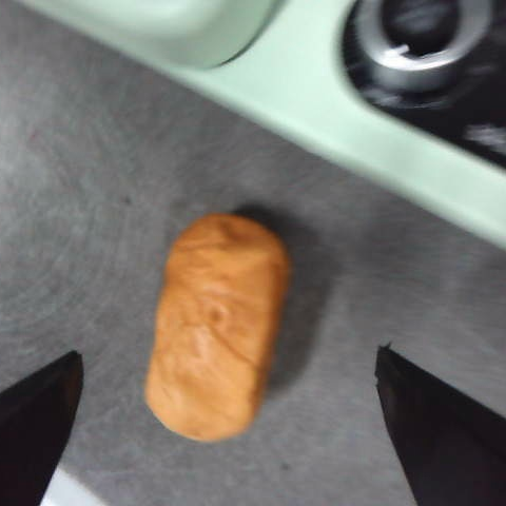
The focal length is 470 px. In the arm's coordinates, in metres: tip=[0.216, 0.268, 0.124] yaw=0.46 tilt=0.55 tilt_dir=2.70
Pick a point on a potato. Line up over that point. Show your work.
Potato: pixel (218, 326)
Where the gripper would land: (307, 328)
Error right in the image ≈ -0.025 m
Error up in the image ≈ 0.004 m
Image right, in the arm's axes = (cos(yaw), sin(yaw)) = (cos(0.46), sin(0.46)) = (0.896, 0.444)
Image up, in the arm's axes = (-sin(yaw), cos(yaw)) = (-0.444, 0.896)
Move = error right · image right + error up · image up = -0.025 · (0.896, 0.444) + 0.004 · (-0.444, 0.896) = (-0.024, -0.008) m
Target = tip + move = (0.216, 0.268) + (-0.024, -0.008) = (0.192, 0.260) m
Length of the move = √((-0.024)² + (-0.008)²) = 0.025 m
Lined up before moving (within 0.02 m)? 0.025 ≥ 0.02, so no
